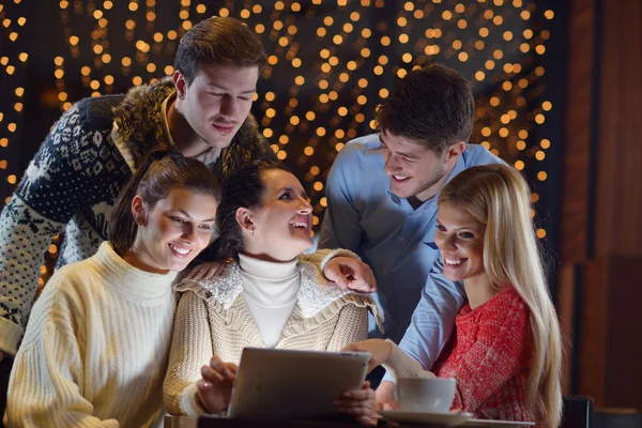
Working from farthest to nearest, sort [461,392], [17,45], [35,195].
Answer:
[17,45] → [35,195] → [461,392]

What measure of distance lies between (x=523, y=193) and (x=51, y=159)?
106cm

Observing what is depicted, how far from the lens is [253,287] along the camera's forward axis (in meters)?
2.25

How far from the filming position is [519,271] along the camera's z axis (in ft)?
6.71

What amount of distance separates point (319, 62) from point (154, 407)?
2326 millimetres

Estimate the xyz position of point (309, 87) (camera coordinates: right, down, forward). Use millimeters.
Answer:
(-46, -523, 4164)

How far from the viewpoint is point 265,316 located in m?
2.24

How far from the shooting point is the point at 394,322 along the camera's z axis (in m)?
2.63

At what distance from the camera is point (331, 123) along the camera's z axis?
13.7 feet

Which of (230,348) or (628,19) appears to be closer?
(230,348)

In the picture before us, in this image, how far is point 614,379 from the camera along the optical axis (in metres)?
3.89

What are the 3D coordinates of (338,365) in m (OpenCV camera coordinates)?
(0.03, 0.23, 1.53)

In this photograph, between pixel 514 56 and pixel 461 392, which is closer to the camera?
pixel 461 392

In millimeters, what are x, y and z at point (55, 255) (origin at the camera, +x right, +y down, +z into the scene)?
(-1074, 166, 4074)

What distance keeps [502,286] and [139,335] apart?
29.6 inches

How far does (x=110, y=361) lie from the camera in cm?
203

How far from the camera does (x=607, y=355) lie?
390cm

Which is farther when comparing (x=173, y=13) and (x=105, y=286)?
(x=173, y=13)

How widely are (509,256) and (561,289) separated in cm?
233

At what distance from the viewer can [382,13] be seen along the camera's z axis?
13.8 feet

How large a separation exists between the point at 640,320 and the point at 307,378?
2681 millimetres

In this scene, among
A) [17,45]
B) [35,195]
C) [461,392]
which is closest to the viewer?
[461,392]

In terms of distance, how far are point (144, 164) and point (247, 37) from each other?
0.39 metres
